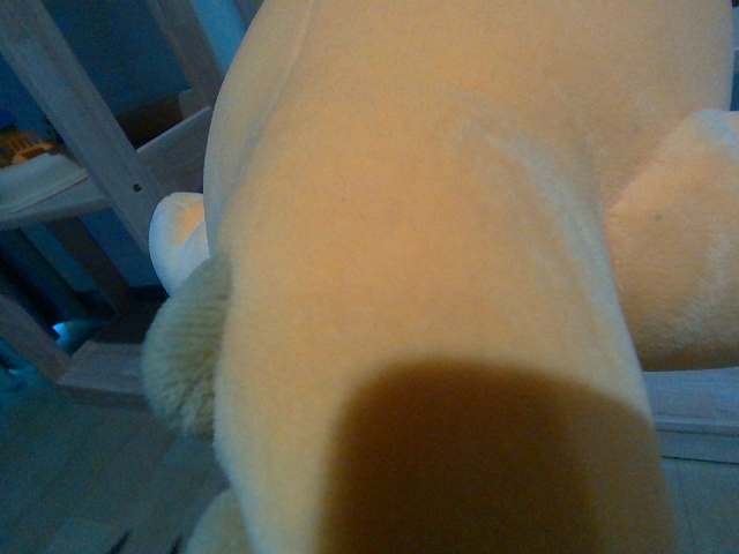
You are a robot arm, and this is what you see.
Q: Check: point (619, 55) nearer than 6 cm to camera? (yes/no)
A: no
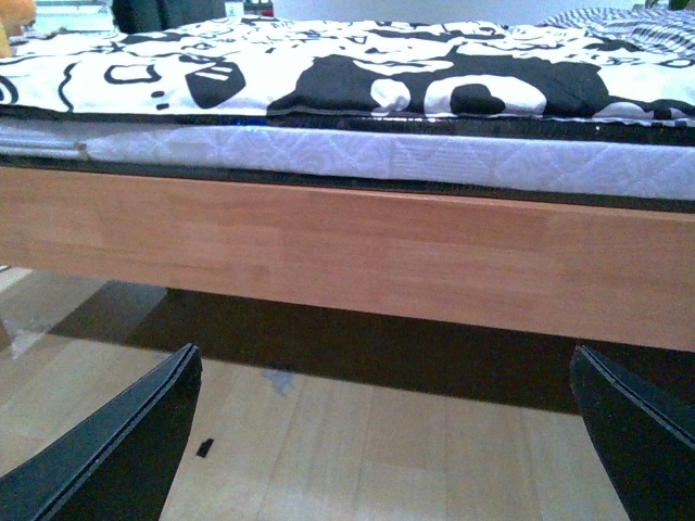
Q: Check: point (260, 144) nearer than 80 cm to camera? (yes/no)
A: yes
